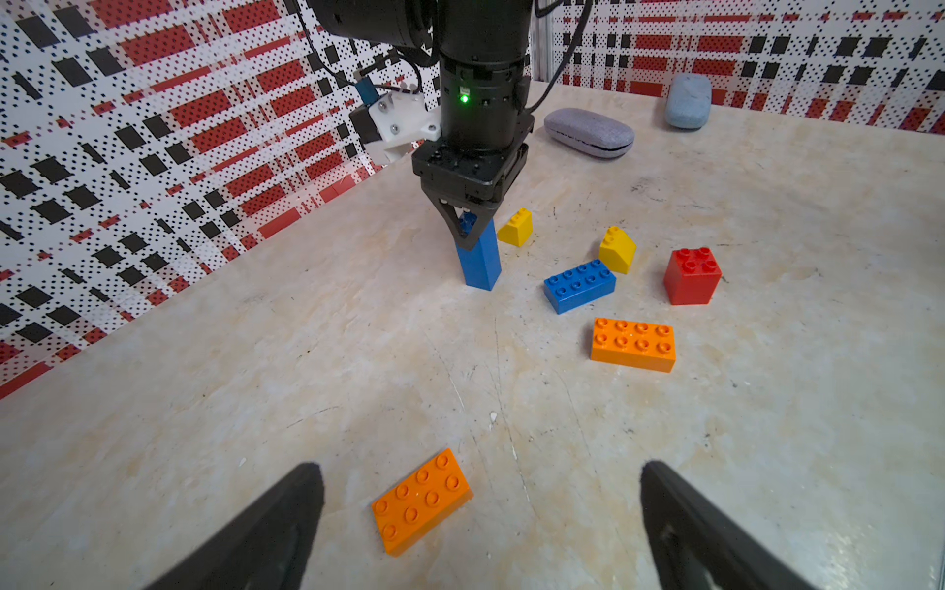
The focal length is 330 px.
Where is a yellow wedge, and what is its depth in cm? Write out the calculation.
Location: (516, 228)
Opposite edges: (506, 242), (531, 216)
Span in the image = √((531 − 506)² + (242 − 216)²) = 36 px
Physical span ≈ 4.2 cm
Distance = focal length × physical span / span in the image = 330 × 4.2 / 36 = 38.5 cm
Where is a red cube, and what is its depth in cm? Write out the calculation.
Location: (691, 276)
Opposite edges: (691, 249), (694, 304)
Span in the image = √((694 − 691)² + (304 − 249)²) = 55 px
Physical span ≈ 4.8 cm
Distance = focal length × physical span / span in the image = 330 × 4.8 / 55 = 28.8 cm
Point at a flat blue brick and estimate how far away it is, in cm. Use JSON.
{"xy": [580, 284], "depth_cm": 32.2}
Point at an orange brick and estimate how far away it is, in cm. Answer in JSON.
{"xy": [421, 500], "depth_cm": 22.6}
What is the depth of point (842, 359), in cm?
25.7
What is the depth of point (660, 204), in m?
0.41
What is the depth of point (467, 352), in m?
0.32
